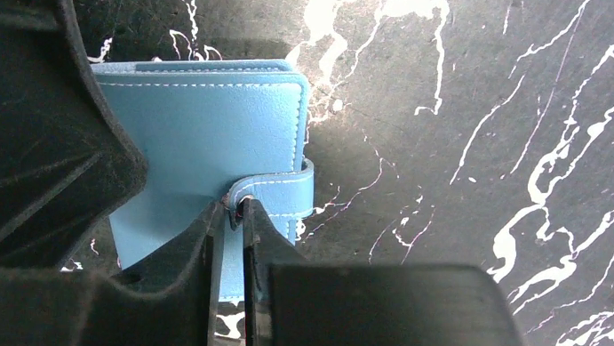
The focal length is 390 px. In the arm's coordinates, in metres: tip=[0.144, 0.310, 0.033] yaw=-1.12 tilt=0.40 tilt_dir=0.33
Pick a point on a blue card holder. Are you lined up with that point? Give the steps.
Blue card holder: at (210, 115)
Where the gripper would land: (230, 208)
Error right in the picture ≈ -0.006 m
Error up in the picture ≈ 0.038 m
Picture right, in the arm's axes = (cos(yaw), sin(yaw)) = (cos(-1.12), sin(-1.12)) = (0.436, -0.900)
Picture up, in the arm's axes = (-sin(yaw), cos(yaw)) = (0.900, 0.436)
Move = error right * picture right + error up * picture up = -0.006 * (0.436, -0.900) + 0.038 * (0.900, 0.436) = (0.032, 0.022) m
Goal = tip + move = (0.144, 0.310) + (0.032, 0.022) = (0.176, 0.332) m
Distance to move = sqrt(0.032^2 + 0.022^2) = 0.039 m
Lined up (within 0.02 m)? 0.039 >= 0.02, so no
